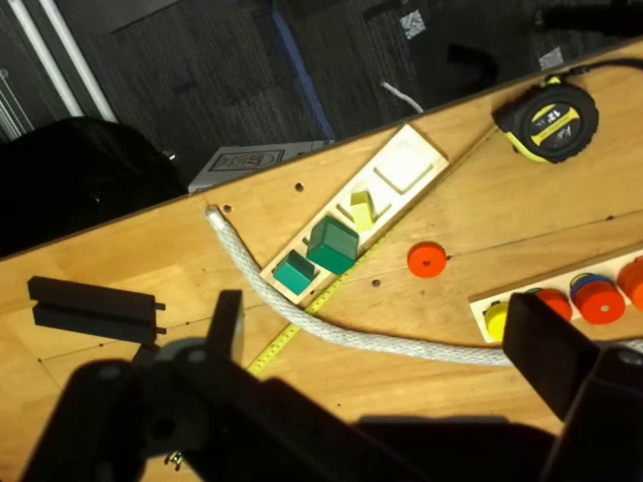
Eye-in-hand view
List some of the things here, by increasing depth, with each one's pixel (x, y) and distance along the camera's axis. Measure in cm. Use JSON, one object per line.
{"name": "black plastic part", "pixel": [515, 117], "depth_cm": 39.2}
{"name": "orange wooden disc", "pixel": [599, 302], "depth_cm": 44.6}
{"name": "green wooden block", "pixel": [332, 246], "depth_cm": 45.2}
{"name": "wooden peg board", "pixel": [407, 164], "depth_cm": 45.3}
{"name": "small yellow block", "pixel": [361, 209], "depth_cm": 45.5}
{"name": "orange wooden disc", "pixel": [425, 260], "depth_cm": 48.6}
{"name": "green wooden block", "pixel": [295, 272], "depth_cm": 49.2}
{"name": "black plastic part", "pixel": [115, 314], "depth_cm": 58.6}

